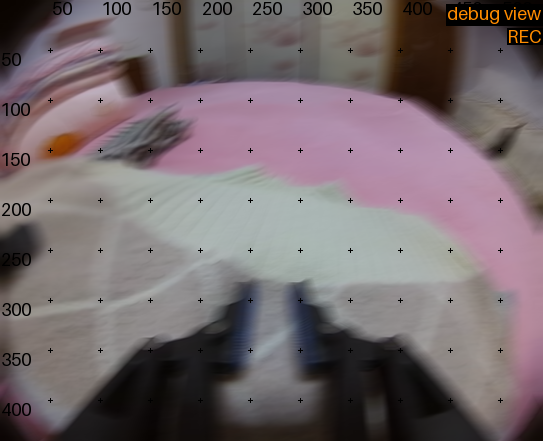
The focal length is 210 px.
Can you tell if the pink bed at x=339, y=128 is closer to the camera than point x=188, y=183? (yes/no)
No.

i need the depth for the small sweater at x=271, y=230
150 millimetres, roughly.

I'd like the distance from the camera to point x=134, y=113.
The camera is 739 millimetres from point x=134, y=113.

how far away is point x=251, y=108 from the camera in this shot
It's about 489 millimetres away.

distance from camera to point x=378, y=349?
About 66 millimetres.

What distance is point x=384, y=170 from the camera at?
Around 250 millimetres.

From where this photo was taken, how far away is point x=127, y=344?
It's roughly 80 millimetres from the lens.

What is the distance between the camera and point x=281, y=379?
That's 75 millimetres.

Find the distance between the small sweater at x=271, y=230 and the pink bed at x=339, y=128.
roughly 322 millimetres

